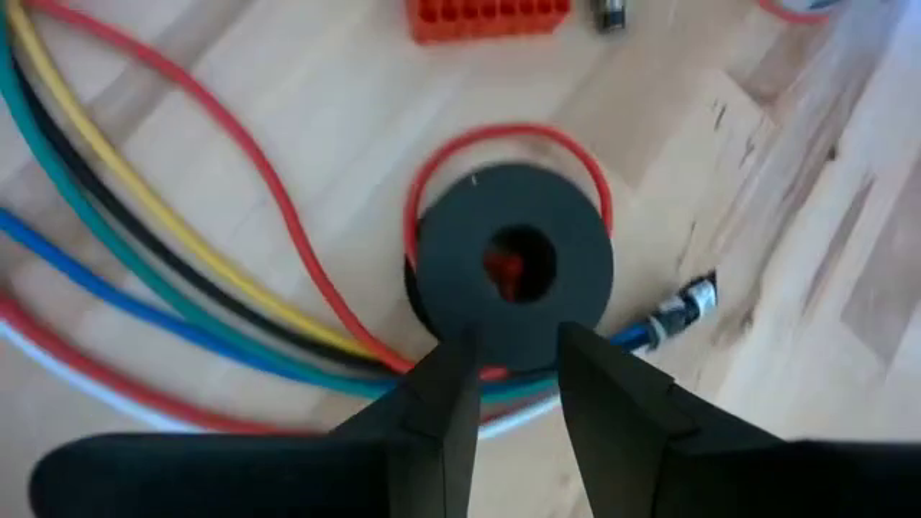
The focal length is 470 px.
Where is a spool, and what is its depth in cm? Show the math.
Location: (513, 215)
Edges: (440, 339), (583, 196)
Span in the image = √((583 - 440)² + (339 - 196)²) = 202 px
True span ≈ 6.9 cm
Depth = focal length × true span / span in the image = 470 × 6.9 / 202 = 16.1 cm
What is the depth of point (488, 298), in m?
0.149
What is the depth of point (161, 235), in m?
0.150
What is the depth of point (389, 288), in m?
0.172
